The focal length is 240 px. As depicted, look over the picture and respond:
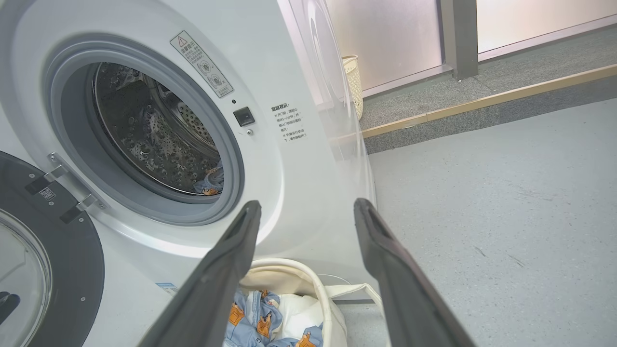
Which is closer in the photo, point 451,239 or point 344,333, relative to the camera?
point 344,333

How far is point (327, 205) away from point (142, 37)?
0.326 meters

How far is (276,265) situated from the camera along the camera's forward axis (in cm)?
47.2

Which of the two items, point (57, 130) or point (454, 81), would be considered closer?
point (57, 130)

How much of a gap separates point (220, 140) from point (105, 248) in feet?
1.682

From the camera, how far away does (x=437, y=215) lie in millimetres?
678

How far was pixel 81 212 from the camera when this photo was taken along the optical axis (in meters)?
0.454

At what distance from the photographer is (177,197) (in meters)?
0.529

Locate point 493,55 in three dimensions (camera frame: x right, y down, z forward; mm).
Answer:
(827, -520, 1013)

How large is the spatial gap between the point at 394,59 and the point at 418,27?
163 millimetres

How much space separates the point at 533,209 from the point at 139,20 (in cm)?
88.6

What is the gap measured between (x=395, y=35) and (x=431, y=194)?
79.0cm

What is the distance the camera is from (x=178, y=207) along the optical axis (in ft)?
1.650

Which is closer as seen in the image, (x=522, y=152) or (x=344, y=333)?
(x=344, y=333)

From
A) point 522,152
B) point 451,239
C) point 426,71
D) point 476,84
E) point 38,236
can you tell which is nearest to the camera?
point 38,236

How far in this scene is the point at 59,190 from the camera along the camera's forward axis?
427 mm

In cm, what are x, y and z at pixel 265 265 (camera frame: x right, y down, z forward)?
(-8.1, 18.6, 48.0)

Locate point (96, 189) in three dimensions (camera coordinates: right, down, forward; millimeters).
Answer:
(-422, 33, 469)

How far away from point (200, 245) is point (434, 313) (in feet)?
1.800

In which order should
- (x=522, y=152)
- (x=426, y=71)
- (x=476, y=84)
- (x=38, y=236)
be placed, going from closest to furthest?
(x=38, y=236)
(x=522, y=152)
(x=476, y=84)
(x=426, y=71)

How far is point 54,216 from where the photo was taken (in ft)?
1.355

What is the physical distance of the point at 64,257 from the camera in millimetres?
419

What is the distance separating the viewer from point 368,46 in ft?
3.705
